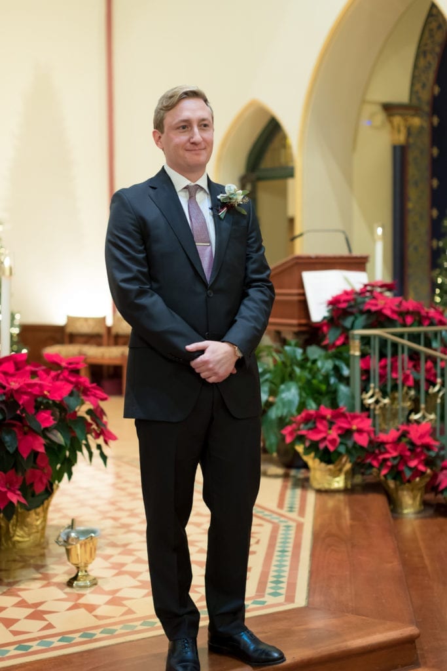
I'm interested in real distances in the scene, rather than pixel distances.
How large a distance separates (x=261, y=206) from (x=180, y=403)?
26.5ft

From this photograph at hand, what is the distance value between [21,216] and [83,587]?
755 cm

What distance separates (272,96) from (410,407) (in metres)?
4.21

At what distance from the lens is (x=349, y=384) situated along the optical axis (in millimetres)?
5309

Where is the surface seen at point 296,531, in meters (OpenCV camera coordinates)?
(0.35, 0.94, 4.32)

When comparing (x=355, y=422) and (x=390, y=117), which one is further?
(x=390, y=117)

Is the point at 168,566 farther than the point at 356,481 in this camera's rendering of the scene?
No

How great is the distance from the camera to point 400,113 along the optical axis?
8.66 meters

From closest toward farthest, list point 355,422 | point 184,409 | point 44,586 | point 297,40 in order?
point 184,409 → point 44,586 → point 355,422 → point 297,40

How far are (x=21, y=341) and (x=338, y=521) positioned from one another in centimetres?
696

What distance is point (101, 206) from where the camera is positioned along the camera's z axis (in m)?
10.7

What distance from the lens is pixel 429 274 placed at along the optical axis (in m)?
9.17

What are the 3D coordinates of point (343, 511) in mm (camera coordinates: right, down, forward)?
(613, 894, 4574)

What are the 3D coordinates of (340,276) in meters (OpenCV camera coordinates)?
(0.75, -0.38, 5.77)

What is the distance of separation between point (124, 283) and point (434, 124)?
24.1ft

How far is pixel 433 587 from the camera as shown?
12.2ft

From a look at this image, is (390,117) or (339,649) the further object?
(390,117)

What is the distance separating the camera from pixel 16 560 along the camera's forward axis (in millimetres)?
3896

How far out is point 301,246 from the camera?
26.8ft

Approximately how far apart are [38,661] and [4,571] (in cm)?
107

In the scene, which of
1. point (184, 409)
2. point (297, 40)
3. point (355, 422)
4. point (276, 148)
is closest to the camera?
point (184, 409)

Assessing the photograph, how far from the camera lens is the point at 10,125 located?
1036cm

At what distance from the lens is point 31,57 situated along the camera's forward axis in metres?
10.4
